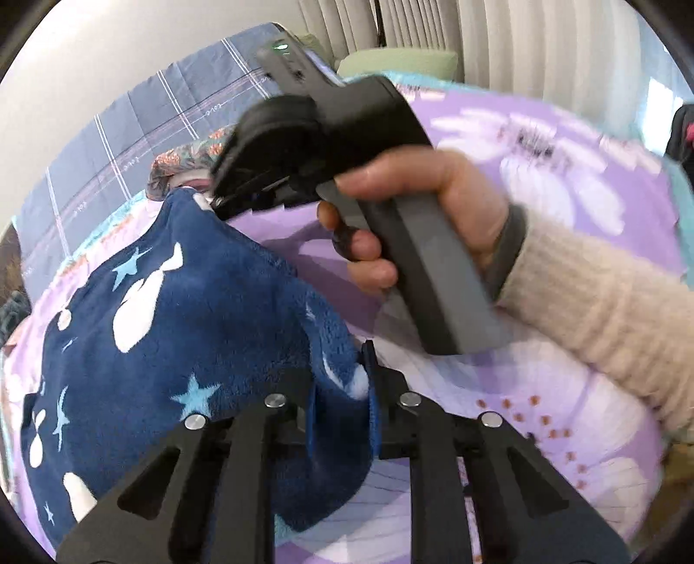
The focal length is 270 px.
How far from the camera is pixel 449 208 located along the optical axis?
4.25 inches

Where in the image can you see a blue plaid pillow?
(130, 143)

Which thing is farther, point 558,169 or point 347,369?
point 558,169

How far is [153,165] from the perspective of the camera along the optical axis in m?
0.311

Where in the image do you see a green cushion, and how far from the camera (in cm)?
(399, 65), 69.7 cm

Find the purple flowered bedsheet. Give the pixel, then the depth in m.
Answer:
[542,174], 0.190 m

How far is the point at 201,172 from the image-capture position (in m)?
0.300

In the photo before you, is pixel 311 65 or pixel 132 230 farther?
pixel 132 230

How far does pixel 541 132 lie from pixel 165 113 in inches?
43.63

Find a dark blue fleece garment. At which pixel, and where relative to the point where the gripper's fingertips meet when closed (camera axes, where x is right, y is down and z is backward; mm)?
(182,330), offset (-85, -9, 8)

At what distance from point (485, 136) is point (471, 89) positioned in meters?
0.487

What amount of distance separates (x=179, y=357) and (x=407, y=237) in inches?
4.92

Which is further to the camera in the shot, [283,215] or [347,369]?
[283,215]

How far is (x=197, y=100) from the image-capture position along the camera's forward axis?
0.728 meters

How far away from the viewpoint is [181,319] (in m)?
0.125

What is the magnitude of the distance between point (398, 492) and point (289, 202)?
18.7 cm

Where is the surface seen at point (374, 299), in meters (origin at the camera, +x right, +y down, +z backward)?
(0.017, 0.010, -0.159)

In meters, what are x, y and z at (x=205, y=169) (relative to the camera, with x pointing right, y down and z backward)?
(-0.178, -0.144, -0.289)

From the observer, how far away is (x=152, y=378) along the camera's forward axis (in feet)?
0.358

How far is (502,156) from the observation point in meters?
0.201

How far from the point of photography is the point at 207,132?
76.2 centimetres
